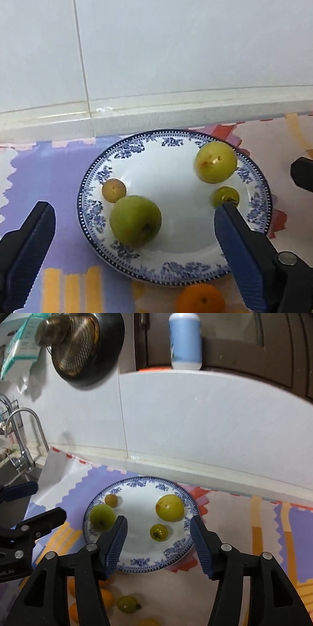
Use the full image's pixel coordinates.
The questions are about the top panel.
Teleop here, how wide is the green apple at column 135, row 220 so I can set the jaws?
Around 1.9 inches
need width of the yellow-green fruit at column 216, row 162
Around 2.0 inches
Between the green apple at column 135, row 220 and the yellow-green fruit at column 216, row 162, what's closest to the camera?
The green apple
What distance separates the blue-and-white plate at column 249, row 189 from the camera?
Around 11.2 inches
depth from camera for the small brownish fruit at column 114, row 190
Around 11.1 inches
